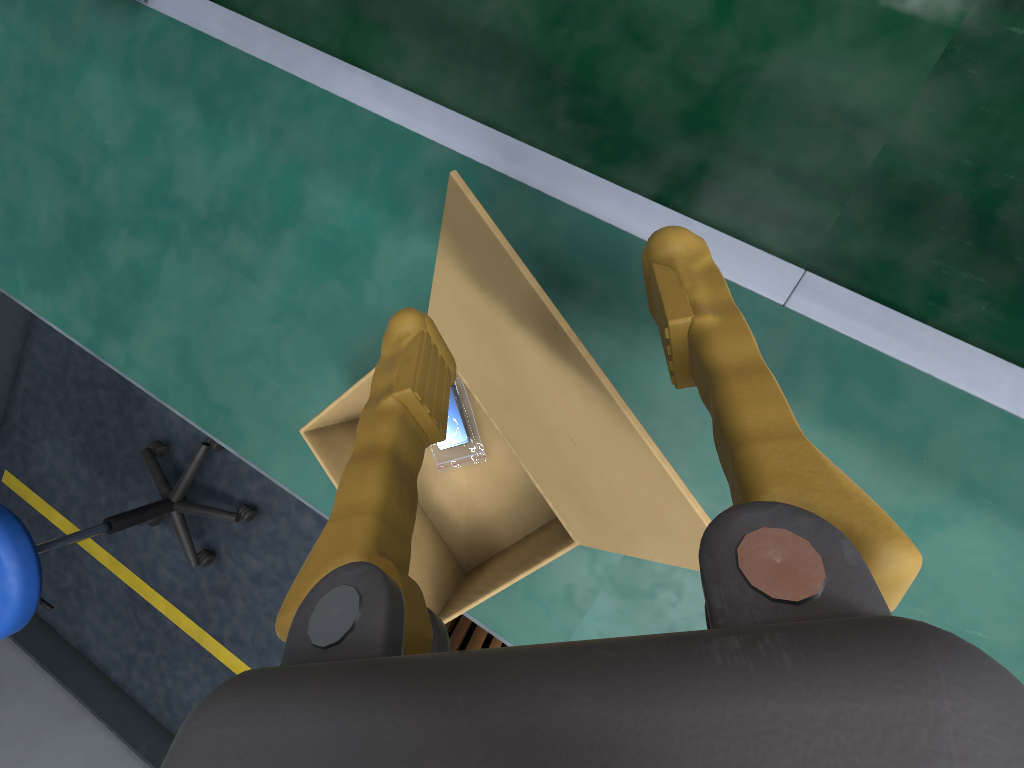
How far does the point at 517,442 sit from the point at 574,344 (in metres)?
0.138

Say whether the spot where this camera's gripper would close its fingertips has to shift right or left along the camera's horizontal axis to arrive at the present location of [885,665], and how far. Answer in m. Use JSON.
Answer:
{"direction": "right", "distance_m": 0.021}

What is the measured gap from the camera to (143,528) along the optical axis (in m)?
1.549

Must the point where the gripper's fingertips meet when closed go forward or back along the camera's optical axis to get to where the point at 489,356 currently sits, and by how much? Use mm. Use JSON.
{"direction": "forward", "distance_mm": 113}

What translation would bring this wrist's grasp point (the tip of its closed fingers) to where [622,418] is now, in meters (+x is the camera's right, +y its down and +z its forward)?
(0.035, 0.037, 0.032)

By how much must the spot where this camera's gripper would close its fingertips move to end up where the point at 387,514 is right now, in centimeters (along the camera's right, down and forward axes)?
(-3.5, 5.1, -4.5)

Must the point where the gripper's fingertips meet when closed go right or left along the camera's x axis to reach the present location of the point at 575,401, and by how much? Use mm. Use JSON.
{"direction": "right", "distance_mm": 20}

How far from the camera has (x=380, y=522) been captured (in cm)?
8.5

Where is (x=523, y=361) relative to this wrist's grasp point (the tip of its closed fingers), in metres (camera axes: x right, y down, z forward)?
(-0.003, 0.011, 0.079)

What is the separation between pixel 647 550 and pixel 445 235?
18.9 cm

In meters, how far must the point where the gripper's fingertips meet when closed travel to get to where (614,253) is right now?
0.265

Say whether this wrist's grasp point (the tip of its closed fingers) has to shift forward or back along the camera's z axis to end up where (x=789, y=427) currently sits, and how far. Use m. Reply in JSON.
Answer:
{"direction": "back", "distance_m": 0.068}

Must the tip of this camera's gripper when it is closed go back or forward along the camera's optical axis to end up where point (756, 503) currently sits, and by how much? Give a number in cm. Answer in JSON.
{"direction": "back", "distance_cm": 7.7}

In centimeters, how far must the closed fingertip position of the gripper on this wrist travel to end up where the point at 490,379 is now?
13.6

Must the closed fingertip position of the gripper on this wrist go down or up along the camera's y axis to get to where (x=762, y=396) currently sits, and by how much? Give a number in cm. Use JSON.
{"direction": "down", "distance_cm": 2.5}

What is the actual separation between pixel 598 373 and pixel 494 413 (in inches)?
5.64

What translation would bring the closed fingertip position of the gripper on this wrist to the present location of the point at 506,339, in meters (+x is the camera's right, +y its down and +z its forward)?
(-0.011, 0.000, 0.081)

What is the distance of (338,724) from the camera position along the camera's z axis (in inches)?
1.69

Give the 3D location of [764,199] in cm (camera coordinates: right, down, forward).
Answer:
(20.7, -15.1, 34.2)

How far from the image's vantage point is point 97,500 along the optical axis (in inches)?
62.80
